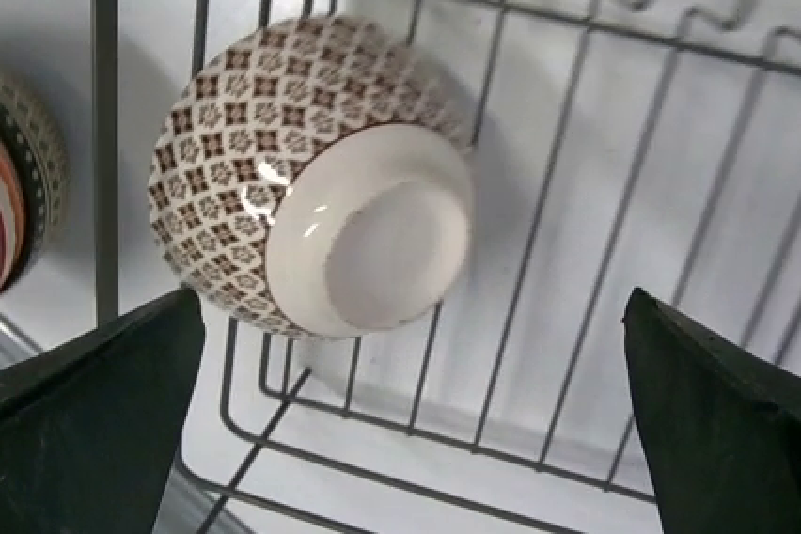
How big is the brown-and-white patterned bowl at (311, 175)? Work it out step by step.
Actual size ~ 9.7 cm
Edge pixels: (148, 193), (467, 164)
Size in the image = sqrt((467 - 148)**2 + (193 - 164)**2) = 320 px
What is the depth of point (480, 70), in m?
0.283
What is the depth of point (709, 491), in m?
0.101
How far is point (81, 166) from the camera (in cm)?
33.3
